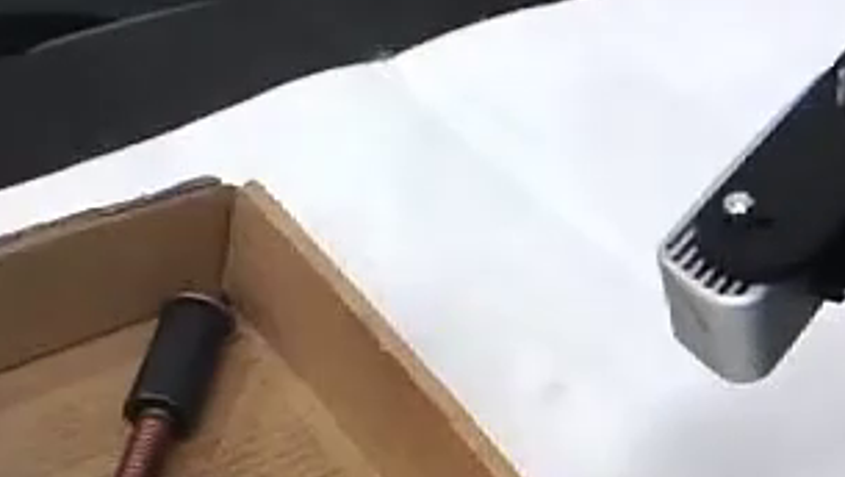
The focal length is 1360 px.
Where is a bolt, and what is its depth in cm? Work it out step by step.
Pixel: (173, 384)
Opposite edges: (128, 395), (195, 421)
Size in the image = sqrt((195 - 128)^2 + (421 - 395)^2) = 72 px
True size ≈ 1.8 cm
Depth = focal length * true size / size in the image = 1360 * 1.8 / 72 = 34.0 cm
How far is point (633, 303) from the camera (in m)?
0.44
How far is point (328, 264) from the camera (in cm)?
36.9
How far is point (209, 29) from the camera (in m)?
0.50
